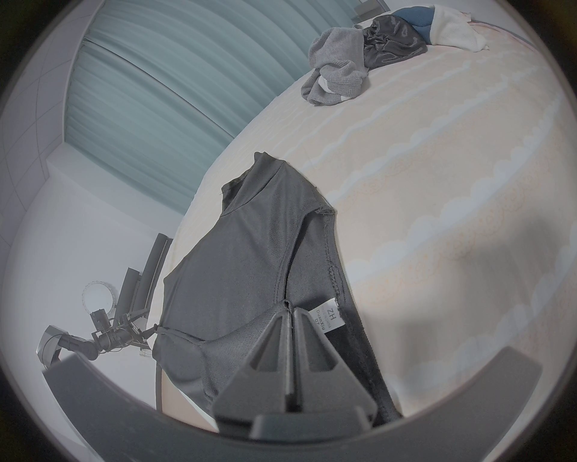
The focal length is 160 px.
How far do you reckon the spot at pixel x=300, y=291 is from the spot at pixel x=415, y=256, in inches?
3.5 inches
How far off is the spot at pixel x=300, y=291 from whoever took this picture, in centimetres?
12.4 centimetres
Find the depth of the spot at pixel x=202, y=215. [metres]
0.520 metres
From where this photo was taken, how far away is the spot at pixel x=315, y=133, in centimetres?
22.7 centimetres
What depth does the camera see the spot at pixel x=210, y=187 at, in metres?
0.674 metres
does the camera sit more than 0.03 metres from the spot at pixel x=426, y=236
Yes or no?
yes
